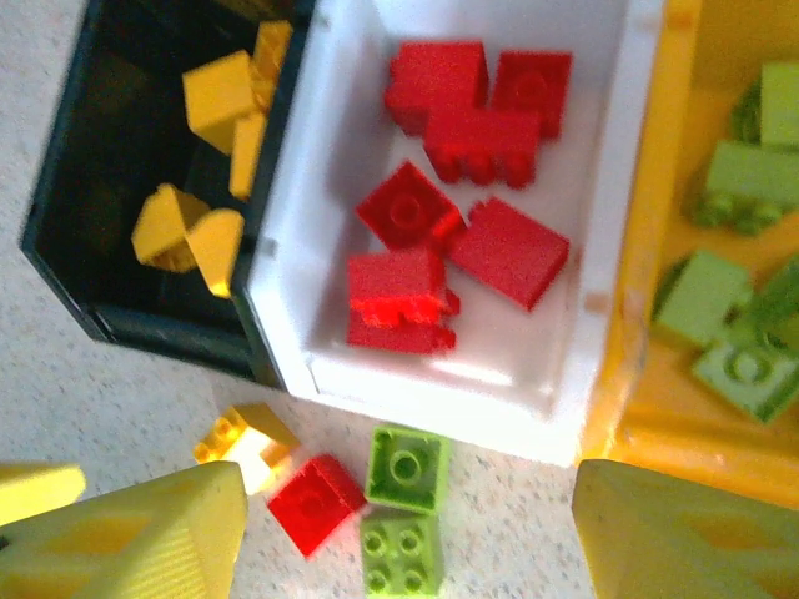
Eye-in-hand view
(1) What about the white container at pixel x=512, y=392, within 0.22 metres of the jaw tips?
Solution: Yes
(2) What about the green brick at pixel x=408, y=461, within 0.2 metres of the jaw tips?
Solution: Yes
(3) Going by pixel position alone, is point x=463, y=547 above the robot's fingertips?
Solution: No
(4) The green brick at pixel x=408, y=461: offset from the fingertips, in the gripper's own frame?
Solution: Right: 0.001 metres, then down: 0.084 metres, then forward: 0.093 metres
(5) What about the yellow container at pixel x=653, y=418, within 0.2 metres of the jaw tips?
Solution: Yes
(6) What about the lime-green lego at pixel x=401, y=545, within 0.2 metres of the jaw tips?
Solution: Yes
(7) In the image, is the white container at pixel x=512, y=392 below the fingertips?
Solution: No
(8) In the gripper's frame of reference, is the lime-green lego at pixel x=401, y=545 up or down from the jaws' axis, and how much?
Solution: Down: 0.109 metres
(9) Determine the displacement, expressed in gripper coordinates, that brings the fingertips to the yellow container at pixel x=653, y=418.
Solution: Right: 0.094 metres, then down: 0.048 metres, then forward: 0.078 metres
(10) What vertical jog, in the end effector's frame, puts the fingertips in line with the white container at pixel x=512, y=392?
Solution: Down: 0.040 metres
